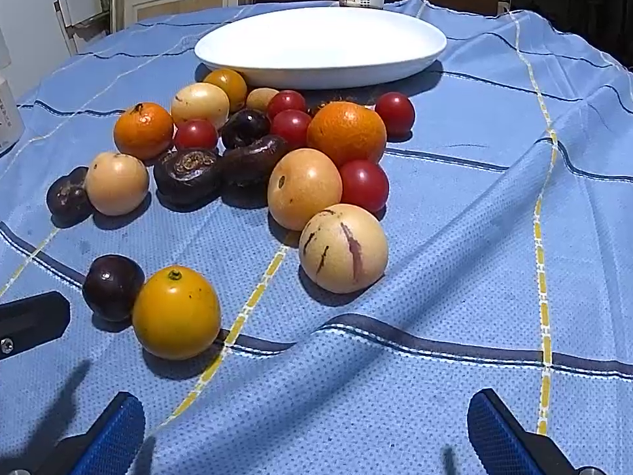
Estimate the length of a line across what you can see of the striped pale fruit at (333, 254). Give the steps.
True span ≈ 3.9 cm
Opposite edges: (302, 270), (383, 229)
Span in pixels = √((383 - 302)² + (270 - 229)²) = 91 px
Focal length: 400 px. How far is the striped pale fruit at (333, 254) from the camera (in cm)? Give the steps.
Depth = focal length · true span / span in pixels = 400 · 3.9 / 91 = 17.1 cm
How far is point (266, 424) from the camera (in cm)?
13.2
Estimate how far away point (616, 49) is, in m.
1.316
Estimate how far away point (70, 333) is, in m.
0.176
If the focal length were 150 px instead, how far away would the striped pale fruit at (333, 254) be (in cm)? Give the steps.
Depth = focal length · true span / span in pixels = 150 · 3.9 / 91 = 6.4 cm
